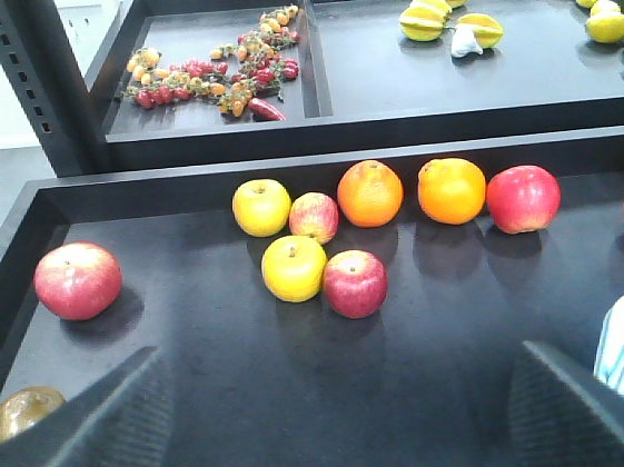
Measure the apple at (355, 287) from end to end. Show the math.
Real size: about 7.9 cm
Edges: (355, 250), (355, 318)
Size in the image = 318 - 250 = 68 px
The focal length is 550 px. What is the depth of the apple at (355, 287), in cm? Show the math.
Depth = focal length * real size / size in the image = 550 * 7.9 / 68 = 63.9 cm
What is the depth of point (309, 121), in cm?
87.3
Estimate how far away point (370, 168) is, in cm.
73.8
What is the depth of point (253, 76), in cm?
108.9
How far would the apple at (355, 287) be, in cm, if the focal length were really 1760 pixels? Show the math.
Depth = focal length * real size / size in the image = 1760 * 7.9 / 68 = 204.5 cm
